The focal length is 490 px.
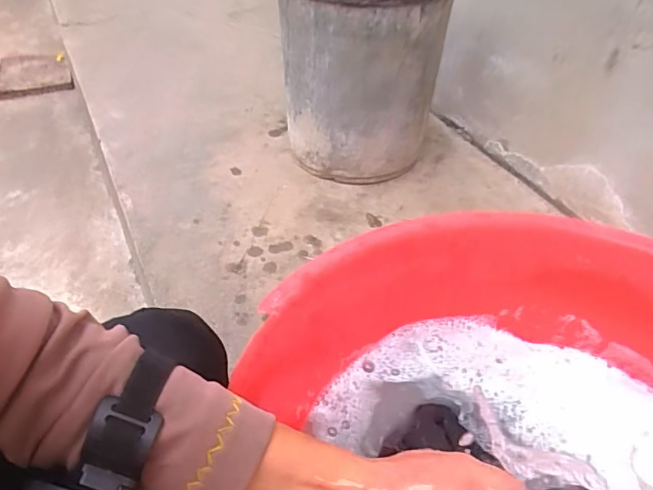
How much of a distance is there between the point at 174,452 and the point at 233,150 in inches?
32.18

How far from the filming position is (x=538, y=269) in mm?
594

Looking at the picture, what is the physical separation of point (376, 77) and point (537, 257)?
1.293ft

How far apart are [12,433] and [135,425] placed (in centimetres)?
6.7

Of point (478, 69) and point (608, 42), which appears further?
point (478, 69)

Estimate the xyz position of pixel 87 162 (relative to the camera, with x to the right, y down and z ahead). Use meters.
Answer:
(-0.721, -0.243, 1.455)

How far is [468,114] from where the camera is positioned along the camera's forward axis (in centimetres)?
107.9

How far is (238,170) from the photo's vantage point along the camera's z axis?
3.180 ft

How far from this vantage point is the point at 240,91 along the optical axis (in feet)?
4.005

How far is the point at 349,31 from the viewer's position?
770 millimetres

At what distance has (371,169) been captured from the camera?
3.058 feet

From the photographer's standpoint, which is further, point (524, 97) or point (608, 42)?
point (524, 97)

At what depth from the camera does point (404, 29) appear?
0.768m

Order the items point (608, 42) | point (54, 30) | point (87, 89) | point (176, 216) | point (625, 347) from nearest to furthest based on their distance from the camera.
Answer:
point (625, 347)
point (608, 42)
point (176, 216)
point (87, 89)
point (54, 30)

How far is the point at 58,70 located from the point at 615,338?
206.0 centimetres

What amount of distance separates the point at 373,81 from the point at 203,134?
40.2 cm

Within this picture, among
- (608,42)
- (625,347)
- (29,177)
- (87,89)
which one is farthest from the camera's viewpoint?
(29,177)

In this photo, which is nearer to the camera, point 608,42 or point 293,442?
point 293,442

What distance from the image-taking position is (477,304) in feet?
2.051

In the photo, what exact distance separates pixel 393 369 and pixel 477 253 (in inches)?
6.54

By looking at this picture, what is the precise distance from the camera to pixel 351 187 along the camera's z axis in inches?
37.39

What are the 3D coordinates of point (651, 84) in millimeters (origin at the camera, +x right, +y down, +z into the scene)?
(437, -212, 732)

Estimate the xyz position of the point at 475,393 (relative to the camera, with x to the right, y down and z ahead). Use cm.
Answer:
(16.2, 16.6, 54.4)
